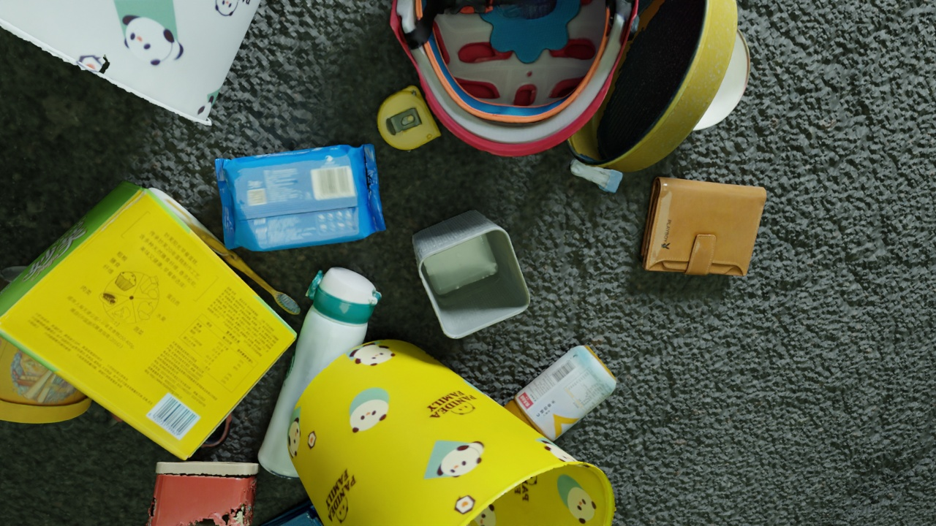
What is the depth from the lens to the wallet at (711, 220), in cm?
76.2
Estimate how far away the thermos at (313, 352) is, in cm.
70.8
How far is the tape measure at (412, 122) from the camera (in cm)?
66.6
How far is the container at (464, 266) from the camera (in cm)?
67.7
